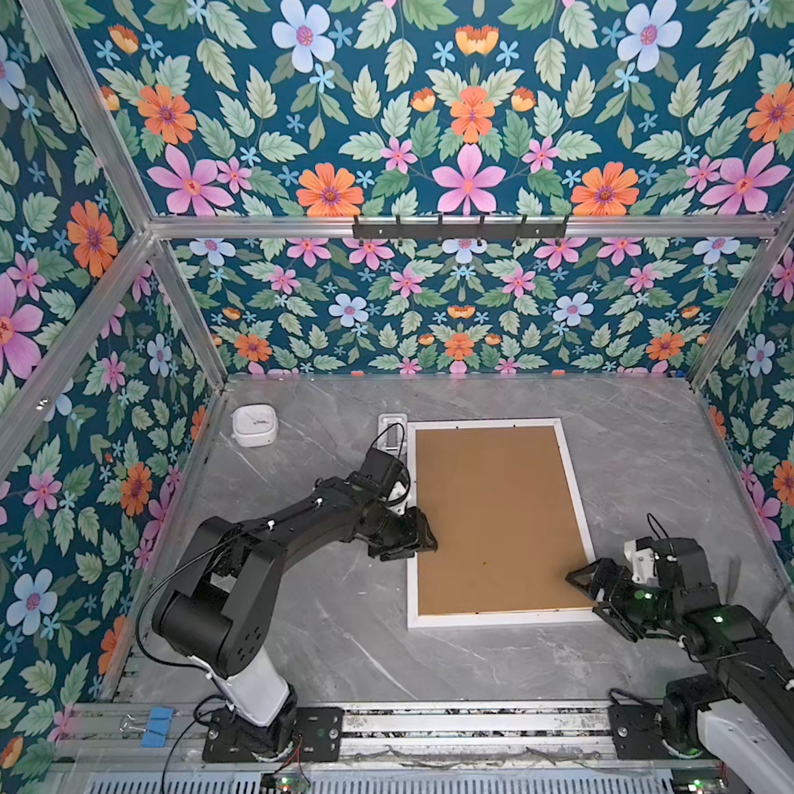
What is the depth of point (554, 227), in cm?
93.1
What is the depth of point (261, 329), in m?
1.153
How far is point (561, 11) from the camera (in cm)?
70.2
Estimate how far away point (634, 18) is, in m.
0.709
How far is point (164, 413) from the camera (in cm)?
104.5
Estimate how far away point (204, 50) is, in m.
0.739
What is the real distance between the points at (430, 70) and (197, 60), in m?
0.349
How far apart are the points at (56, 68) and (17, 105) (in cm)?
10.9
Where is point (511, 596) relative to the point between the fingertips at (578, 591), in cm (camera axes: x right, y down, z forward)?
-10.8, 1.6, 2.2
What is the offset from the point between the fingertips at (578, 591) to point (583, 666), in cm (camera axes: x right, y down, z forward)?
0.2, 11.5, -1.8
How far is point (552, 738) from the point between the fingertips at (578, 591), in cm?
21.9
